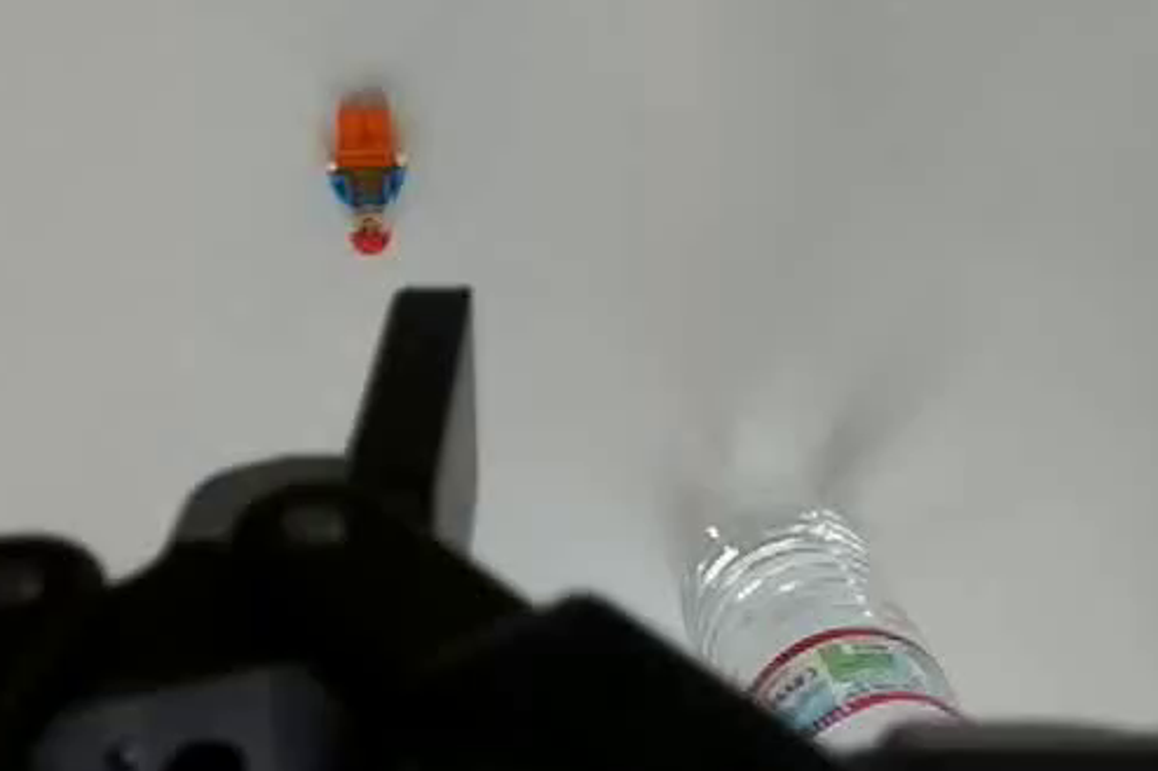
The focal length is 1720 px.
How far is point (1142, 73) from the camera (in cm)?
54.9
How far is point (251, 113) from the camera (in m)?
0.514
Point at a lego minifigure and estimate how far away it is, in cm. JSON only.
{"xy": [366, 165], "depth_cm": 51.3}
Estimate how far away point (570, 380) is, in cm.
54.8
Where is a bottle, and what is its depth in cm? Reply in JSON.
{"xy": [842, 640], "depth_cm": 46.5}
